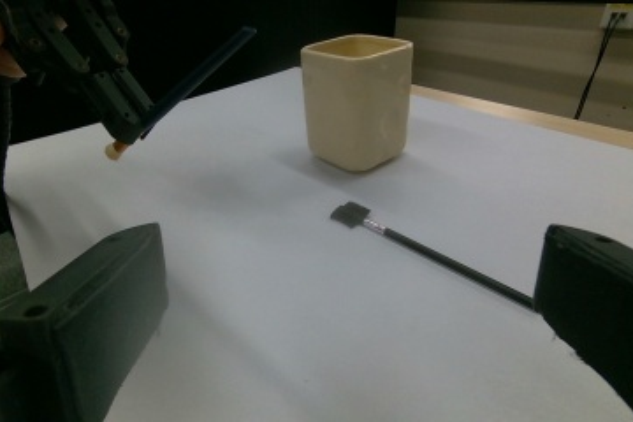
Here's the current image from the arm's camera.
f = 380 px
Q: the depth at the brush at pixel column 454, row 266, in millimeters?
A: 256 millimeters
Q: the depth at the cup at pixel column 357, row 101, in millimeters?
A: 323 millimeters
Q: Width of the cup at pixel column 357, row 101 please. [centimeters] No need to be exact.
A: 10 centimeters
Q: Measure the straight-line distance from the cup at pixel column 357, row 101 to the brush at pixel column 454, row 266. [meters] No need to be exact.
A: 0.16 meters
